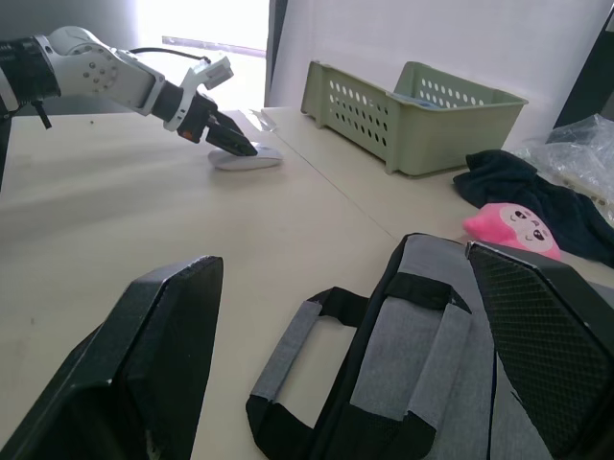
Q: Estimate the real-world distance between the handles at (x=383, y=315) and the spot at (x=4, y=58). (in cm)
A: 39.9 cm.
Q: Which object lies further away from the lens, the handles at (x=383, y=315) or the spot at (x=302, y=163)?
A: The spot at (x=302, y=163).
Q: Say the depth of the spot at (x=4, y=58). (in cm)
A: 33.5 cm.
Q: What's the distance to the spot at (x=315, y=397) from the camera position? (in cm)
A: 25.0 cm.
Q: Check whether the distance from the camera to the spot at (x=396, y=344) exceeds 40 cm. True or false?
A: False.
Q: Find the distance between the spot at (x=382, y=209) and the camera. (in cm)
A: 49.4 cm.
